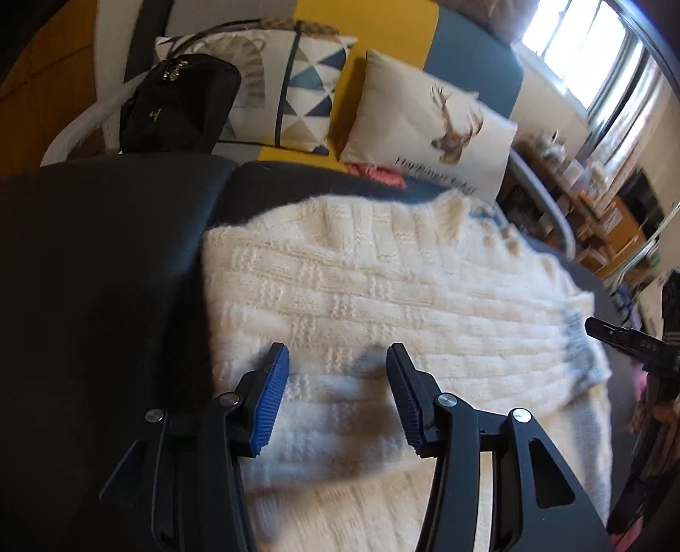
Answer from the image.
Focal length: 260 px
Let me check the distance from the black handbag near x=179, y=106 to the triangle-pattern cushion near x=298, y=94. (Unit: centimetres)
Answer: 26.4 cm
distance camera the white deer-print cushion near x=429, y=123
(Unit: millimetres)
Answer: 535 mm
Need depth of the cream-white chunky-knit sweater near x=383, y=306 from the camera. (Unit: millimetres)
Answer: 142 mm
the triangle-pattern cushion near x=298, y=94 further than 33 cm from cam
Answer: Yes
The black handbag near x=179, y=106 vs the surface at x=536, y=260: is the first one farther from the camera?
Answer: Yes
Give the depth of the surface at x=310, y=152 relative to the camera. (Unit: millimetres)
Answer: 608 mm
